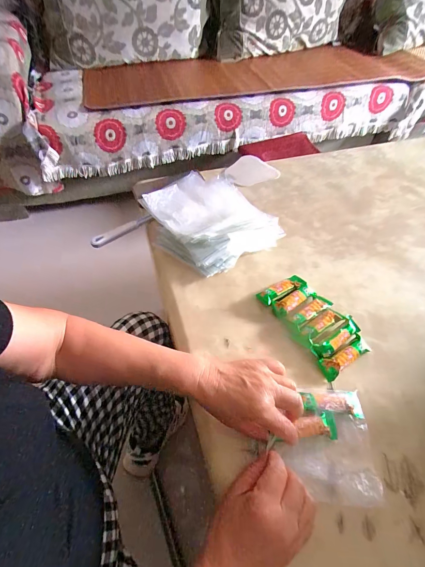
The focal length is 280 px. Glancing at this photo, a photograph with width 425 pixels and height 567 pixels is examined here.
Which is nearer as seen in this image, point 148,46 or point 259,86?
point 148,46

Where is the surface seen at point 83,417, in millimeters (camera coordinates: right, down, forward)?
(-198, 205, 415)

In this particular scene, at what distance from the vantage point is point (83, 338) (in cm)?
33.5

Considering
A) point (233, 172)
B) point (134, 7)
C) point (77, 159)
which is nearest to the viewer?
point (233, 172)

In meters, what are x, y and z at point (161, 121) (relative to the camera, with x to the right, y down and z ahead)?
(-0.196, -0.621, 1.082)

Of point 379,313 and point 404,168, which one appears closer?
point 379,313

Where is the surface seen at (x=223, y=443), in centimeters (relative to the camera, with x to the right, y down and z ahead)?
(1.4, 20.4, 34.9)

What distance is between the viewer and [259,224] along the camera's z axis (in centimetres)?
50.5

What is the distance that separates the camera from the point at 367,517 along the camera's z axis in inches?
11.80

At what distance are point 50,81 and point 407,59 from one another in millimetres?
1551

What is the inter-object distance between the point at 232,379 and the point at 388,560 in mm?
239

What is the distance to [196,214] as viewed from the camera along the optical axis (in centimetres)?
54.4

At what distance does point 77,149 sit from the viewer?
101.4 centimetres

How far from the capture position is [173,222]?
0.51m

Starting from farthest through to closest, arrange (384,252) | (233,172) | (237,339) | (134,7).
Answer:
(134,7) > (233,172) > (384,252) > (237,339)

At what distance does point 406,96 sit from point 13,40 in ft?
5.09

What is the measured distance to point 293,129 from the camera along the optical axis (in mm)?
1248

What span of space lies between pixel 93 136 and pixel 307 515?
1.18m

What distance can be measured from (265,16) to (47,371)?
1571mm

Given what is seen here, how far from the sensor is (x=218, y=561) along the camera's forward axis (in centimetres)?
24.9

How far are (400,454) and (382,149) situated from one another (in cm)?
75.5

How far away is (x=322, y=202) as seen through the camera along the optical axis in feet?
2.13
